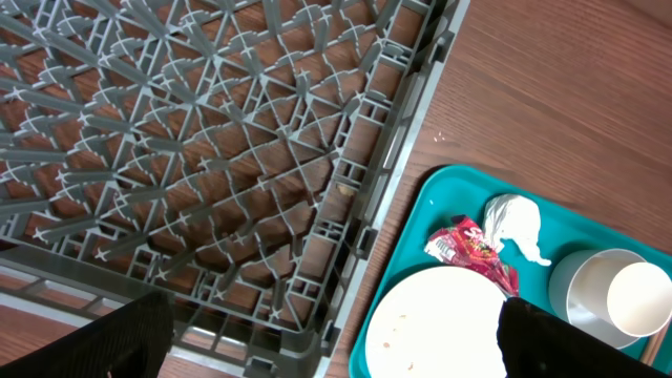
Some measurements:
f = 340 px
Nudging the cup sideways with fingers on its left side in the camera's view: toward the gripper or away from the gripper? away from the gripper
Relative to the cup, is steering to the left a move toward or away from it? away from
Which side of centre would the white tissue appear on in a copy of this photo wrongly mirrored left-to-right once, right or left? left
